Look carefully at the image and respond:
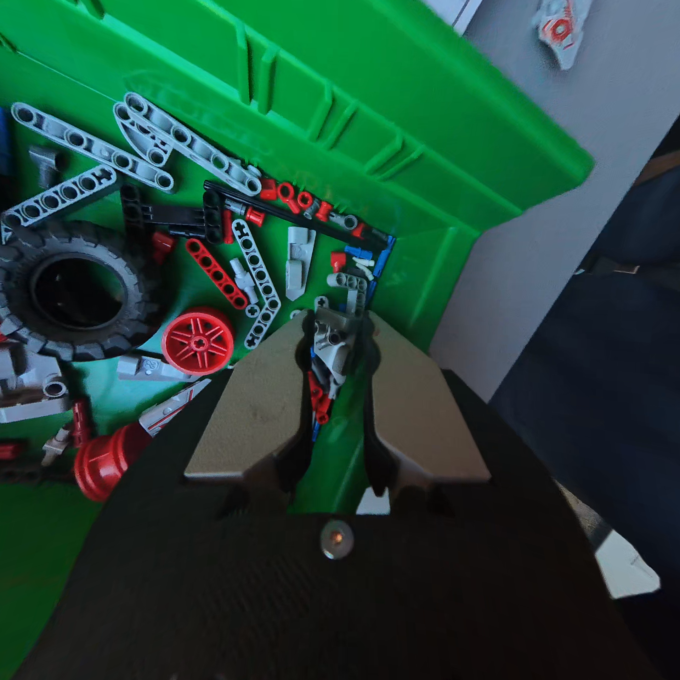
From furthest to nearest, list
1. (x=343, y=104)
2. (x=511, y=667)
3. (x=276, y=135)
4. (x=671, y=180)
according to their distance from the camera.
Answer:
(x=671, y=180) > (x=276, y=135) > (x=343, y=104) > (x=511, y=667)

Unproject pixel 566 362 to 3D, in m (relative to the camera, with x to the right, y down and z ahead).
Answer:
(0.231, 0.023, 0.290)

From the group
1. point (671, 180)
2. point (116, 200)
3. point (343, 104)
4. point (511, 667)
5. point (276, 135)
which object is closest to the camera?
point (511, 667)

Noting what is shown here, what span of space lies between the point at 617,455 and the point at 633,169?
0.225m

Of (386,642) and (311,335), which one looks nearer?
(386,642)

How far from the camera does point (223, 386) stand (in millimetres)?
87

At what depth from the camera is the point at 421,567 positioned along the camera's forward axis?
4.6 cm

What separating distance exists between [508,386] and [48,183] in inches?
15.90

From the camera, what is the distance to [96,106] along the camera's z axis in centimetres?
11.9

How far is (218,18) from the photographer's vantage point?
68mm

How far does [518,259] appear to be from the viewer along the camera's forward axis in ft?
0.661

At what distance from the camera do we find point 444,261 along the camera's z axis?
0.128 m

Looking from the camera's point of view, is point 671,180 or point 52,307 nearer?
point 52,307

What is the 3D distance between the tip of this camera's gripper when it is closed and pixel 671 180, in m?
0.371

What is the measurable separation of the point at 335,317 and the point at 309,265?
0.037m

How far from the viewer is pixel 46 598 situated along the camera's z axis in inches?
4.23

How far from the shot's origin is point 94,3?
7.5cm

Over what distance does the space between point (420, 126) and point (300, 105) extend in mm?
37

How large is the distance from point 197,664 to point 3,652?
12.0 cm

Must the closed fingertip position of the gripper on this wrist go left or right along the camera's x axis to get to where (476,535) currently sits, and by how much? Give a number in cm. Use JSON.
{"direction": "right", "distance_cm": 2.4}

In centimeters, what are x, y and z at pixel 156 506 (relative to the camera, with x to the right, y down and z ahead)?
(-3.7, 3.4, 5.8)

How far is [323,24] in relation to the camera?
61 mm

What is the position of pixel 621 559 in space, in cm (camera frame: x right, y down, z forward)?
(168.5, 131.3, 171.0)

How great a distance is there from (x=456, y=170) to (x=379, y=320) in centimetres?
5.8

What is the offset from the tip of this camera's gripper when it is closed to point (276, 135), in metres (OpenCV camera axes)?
(-0.023, -0.060, -0.048)

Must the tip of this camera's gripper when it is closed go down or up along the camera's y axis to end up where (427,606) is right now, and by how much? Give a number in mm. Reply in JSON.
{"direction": "down", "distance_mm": 55}

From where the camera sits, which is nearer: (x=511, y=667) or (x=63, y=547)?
(x=511, y=667)
